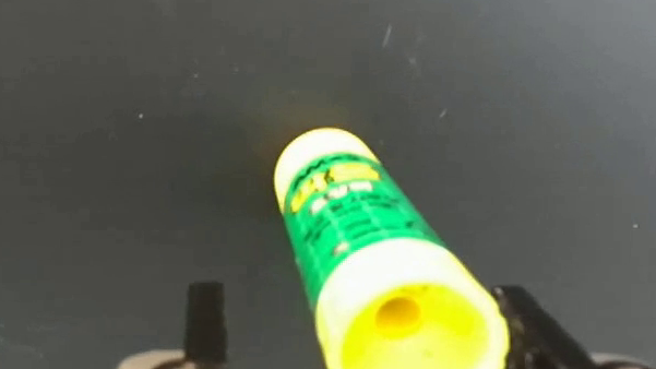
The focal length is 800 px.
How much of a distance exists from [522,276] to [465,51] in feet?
0.248

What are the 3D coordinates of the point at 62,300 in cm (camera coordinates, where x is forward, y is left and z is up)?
(24.6, 8.5, -3.7)

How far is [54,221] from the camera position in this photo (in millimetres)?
238

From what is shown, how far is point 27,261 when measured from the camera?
24.0cm

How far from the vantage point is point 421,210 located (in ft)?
0.834

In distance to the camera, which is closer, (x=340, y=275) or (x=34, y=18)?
(x=340, y=275)

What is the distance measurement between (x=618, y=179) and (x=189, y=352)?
0.172 m

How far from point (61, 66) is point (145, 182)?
42mm

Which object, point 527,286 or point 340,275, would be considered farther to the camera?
point 527,286

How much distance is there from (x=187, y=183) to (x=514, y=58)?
0.102 meters

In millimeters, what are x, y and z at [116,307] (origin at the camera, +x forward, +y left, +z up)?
(249, 68, -39)

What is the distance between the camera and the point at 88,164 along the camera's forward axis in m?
0.234

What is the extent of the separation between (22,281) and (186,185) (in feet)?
0.201

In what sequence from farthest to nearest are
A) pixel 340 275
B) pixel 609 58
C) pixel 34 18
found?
pixel 609 58 → pixel 34 18 → pixel 340 275

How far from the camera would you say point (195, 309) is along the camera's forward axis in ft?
0.487

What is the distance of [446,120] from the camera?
0.810 feet

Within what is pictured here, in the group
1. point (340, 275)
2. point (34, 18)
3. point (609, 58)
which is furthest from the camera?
point (609, 58)

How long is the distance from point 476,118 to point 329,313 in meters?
0.123

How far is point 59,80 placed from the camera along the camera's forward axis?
8.91 inches

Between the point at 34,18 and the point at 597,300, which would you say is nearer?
the point at 34,18

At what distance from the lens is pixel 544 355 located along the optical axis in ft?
0.475

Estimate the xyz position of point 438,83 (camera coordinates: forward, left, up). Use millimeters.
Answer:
(243, -31, 29)

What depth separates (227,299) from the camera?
25.4 cm
